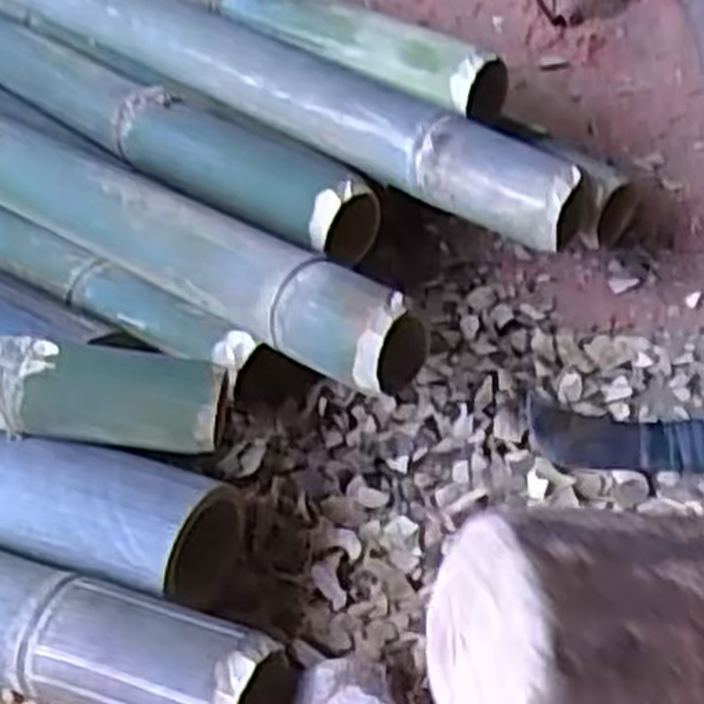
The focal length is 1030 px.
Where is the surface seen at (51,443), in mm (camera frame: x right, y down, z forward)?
(-159, 49, 564)

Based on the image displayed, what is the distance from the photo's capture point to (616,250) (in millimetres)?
708

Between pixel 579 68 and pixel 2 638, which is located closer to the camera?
pixel 2 638

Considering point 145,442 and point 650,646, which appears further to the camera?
point 145,442

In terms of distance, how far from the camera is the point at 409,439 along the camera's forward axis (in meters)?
0.629

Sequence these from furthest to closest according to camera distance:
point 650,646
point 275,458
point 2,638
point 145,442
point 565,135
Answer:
point 565,135 > point 275,458 > point 145,442 > point 2,638 > point 650,646

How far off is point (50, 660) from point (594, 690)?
30.0cm

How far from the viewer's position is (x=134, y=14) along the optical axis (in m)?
0.820

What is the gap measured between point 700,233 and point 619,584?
492 millimetres

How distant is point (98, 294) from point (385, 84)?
0.241 meters

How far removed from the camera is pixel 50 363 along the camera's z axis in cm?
55.8

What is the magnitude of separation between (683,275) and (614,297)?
0.051 m

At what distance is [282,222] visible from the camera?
0.686 m

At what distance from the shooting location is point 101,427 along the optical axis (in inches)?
21.84

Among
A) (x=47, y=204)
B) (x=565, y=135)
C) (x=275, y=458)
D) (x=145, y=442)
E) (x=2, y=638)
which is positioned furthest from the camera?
(x=565, y=135)

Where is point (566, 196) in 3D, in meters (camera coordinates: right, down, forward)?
(0.130, -0.094, 0.613)

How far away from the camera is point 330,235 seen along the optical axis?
25.80 inches

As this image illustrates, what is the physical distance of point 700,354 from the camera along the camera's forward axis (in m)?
0.650

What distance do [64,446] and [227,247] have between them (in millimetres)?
142

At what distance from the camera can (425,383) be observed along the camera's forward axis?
65.1 centimetres

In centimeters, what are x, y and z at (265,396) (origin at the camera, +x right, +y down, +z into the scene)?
(-5.3, 2.8, 64.3)

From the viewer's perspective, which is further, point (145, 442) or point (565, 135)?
point (565, 135)

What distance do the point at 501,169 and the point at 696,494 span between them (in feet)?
0.748
